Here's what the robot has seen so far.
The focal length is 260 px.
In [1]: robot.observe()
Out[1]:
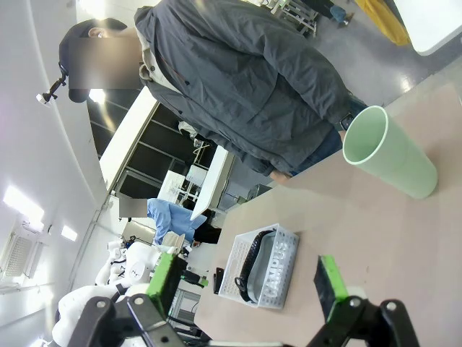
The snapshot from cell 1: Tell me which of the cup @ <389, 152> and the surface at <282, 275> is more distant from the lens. Farther: the surface at <282, 275>
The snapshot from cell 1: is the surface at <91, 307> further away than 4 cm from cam Yep
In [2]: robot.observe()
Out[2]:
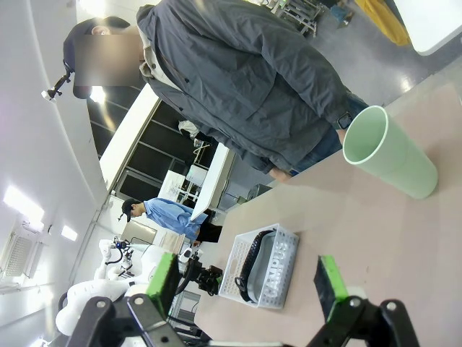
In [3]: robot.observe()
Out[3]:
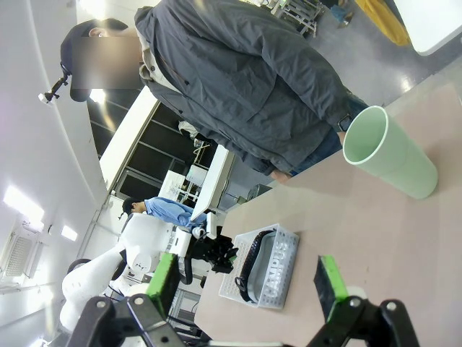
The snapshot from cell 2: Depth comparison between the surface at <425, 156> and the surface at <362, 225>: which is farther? The surface at <362, 225> is deeper.
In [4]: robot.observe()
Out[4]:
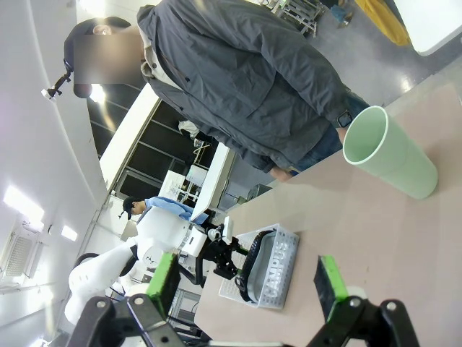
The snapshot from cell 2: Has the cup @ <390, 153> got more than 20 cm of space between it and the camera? Yep
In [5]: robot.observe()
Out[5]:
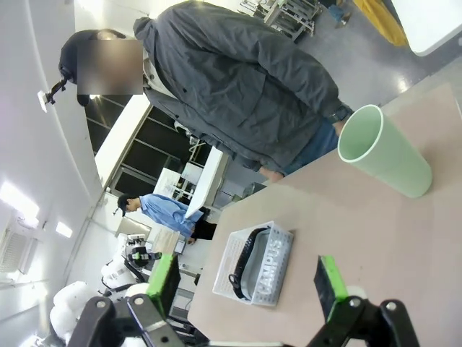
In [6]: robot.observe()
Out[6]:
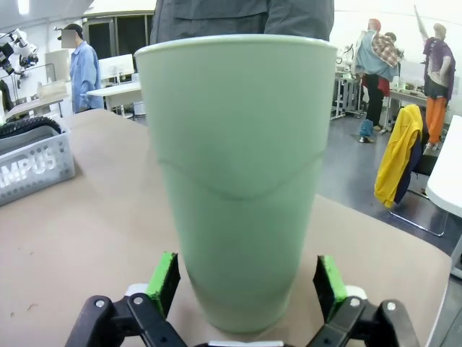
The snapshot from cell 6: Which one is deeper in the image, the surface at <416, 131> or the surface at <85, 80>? The surface at <85, 80> lies farther out.
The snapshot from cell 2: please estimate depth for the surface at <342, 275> 49.0 cm or so.
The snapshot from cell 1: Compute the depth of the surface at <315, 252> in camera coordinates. The surface at <315, 252> sits about 63.7 cm away.
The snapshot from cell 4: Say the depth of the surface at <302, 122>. That's 70.8 cm.
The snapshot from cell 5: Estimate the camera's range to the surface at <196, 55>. Maybe 65.1 cm.
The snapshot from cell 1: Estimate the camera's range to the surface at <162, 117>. It's about 524.3 cm away.
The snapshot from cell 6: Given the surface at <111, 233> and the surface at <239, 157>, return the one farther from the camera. The surface at <111, 233> is further away.
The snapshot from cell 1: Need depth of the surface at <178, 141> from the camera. It's 532.6 cm away.
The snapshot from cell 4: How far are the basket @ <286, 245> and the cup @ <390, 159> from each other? About 42.0 cm apart.
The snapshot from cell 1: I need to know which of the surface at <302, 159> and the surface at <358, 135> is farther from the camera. Farther: the surface at <302, 159>
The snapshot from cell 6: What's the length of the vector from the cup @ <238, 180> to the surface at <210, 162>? It's about 1.0 cm.
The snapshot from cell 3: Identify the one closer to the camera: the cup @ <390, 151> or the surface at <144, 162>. The cup @ <390, 151> is closer.
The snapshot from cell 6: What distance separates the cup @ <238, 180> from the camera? Its depth is about 8.3 cm.
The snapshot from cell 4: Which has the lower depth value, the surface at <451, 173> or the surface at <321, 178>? Pretty sure it's the surface at <451, 173>.
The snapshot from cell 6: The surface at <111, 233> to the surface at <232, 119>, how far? About 22.2 cm, straight-line.
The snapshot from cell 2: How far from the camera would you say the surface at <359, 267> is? Somewhere near 44.8 cm.
